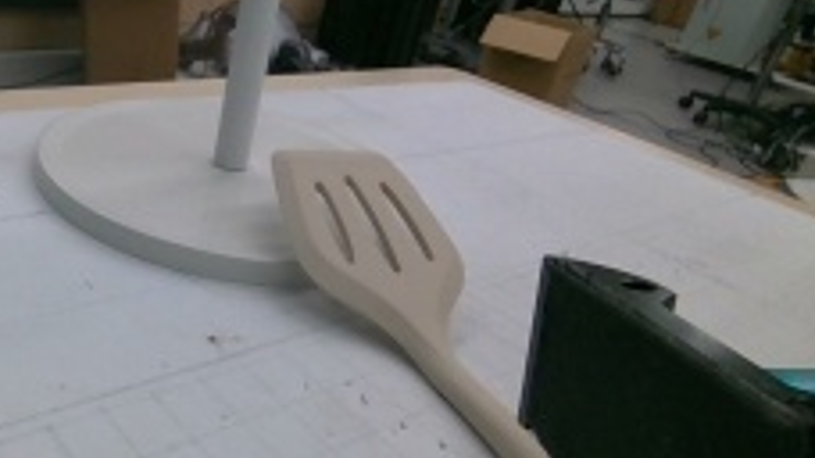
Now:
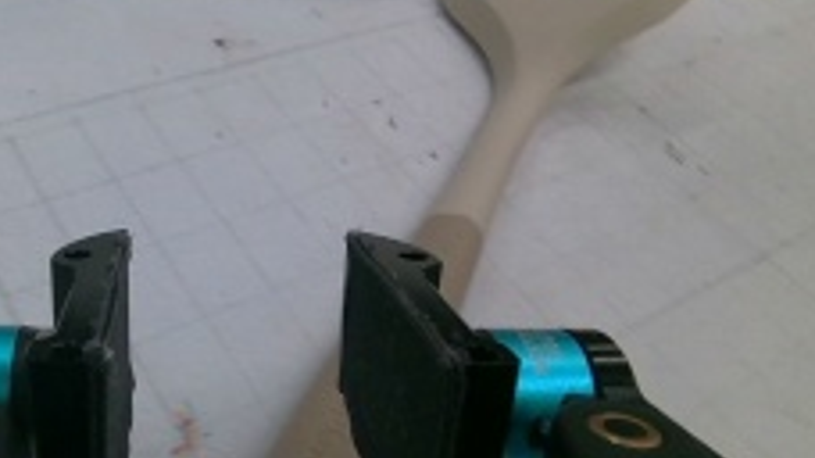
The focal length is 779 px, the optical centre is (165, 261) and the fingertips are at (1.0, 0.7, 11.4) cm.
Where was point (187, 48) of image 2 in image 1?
[186, 344]
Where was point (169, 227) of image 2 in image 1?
out of view
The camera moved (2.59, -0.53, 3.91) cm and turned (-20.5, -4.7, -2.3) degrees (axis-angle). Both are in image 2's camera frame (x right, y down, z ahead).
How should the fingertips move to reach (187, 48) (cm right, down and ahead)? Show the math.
In image 1: (186, 344)
Lens distortion: small
Without the rotation = (186, 344) rotated by (20.5, 4.7, 2.3) degrees = (255, 62)
Parallax in x = 255 - 187 = 68 px
Pixels from centre = 255 - 165 = 90 px
Depth = (focal length * move right - pixels from centre * move ahead) / parallax = (779 * 2.59 - 90 * 3.91) / 68 = (2017.61 - 351.9) / 68 = 1665.71 / 68 = 24.5 cm
Right of the camera = (x - centre x) * depth / focal length = (187 - 165) * 24.5 / 779 = 0.7 cm
Down from the camera = (y - centre y) * depth / focal length = (48 - 261) * 24.5 / 779 = -6.7 cm
From the fingertips = (right, down, depth) - fingertips = (0.7, -6.7, 24.5) - (1.0, 0.7, 11.4) = (-0.3, -7.4, 13.1) cm
If I closed now, would that point be between the fingertips? no
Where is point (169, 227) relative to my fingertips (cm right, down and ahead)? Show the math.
In image 1: out of view, so can't triangulate
Depth ≈ 19.8 cm
Right of the camera = (x - centre x) * depth / focal length = (169 - 165) * 19.8 / 779 = 0.1 cm
Down from the camera = (y - centre y) * depth / focal length = (227 - 261) * 19.8 / 779 = -0.9 cm
From the fingertips = (right, down, depth) - fingertips = (0.1, -0.9, 19.8) - (1.0, 0.7, 11.4) = (-0.9, -1.6, 8.4) cm
If I closed now, would that point be between the fingertips? no
